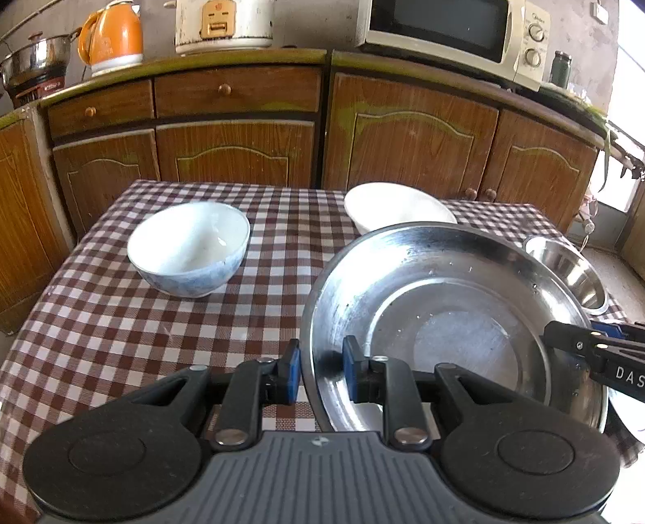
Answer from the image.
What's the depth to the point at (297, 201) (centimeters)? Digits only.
48.2

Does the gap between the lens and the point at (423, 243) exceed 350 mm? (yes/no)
no

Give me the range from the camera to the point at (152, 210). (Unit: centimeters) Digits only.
43.5

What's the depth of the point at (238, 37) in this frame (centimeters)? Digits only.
55.6

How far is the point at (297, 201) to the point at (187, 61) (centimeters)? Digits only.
40.1

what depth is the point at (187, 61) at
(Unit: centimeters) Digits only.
48.3

